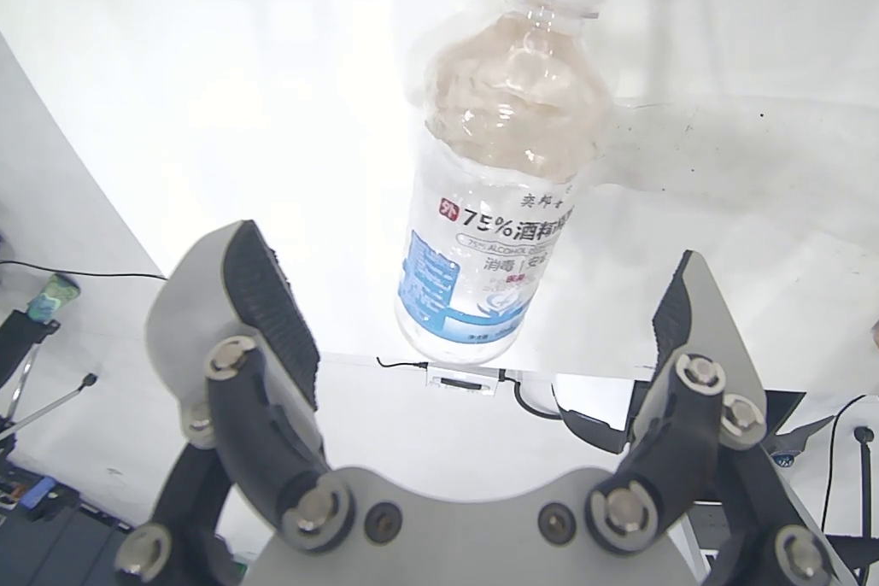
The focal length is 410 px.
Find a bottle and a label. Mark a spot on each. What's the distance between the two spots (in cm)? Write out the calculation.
Bottle: pixel (518, 108), depth ≈ 12.5 cm
Label: pixel (483, 230), depth ≈ 14.1 cm
Offset in the image plane ≈ 3.9 cm
Depth offset = 14.1 - 12.5 = 1.6 cm
Distance = √(offset in the image plane² + depth offset²) = √(3.9² + 1.6²) = 4.2 cm
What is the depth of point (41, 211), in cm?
120.7
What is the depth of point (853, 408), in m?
1.35
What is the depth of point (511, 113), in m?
0.13
